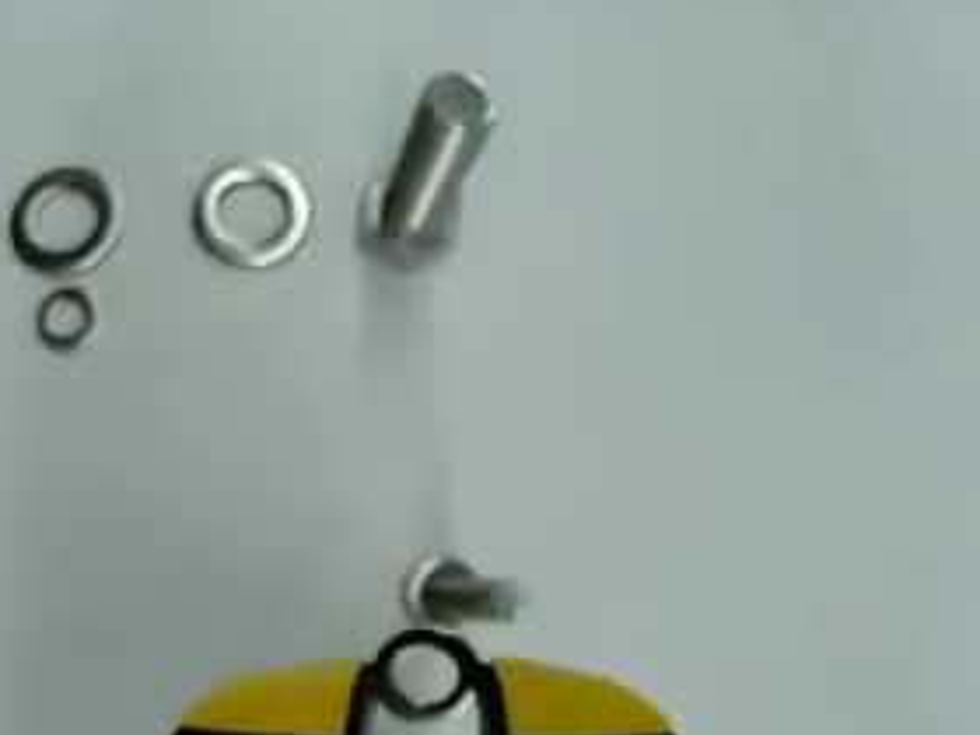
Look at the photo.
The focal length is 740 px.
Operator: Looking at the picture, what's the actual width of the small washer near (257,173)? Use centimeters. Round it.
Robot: The breadth of the small washer near (257,173) is about 3 centimeters.
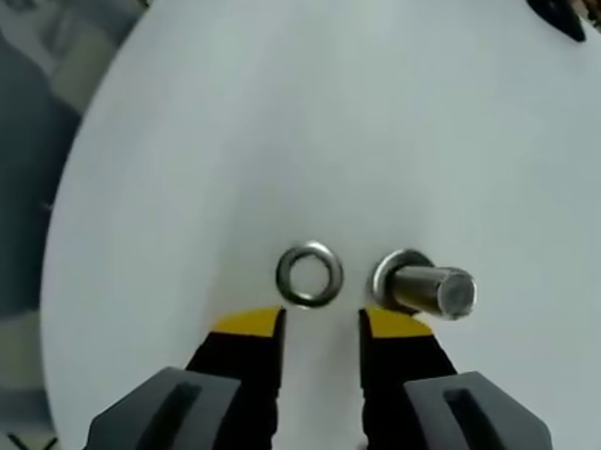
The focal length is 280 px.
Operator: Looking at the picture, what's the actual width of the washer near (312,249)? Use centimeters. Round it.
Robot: The breadth of the washer near (312,249) is about 4 centimeters.
